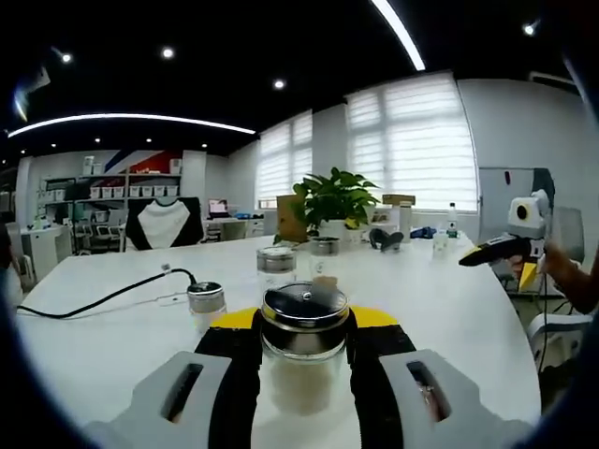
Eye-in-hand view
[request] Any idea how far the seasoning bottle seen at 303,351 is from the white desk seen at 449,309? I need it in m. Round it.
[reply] 0.3
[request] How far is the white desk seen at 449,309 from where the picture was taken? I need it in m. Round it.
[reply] 0.3
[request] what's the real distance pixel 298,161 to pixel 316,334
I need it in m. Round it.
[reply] 3.4
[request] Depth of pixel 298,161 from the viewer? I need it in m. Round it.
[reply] 3.3
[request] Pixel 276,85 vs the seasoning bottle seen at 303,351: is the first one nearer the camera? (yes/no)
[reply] No.
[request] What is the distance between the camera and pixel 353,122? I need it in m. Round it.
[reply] 2.5
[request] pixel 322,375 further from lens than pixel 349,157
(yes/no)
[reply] No.
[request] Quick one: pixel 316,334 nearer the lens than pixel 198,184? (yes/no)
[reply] Yes.
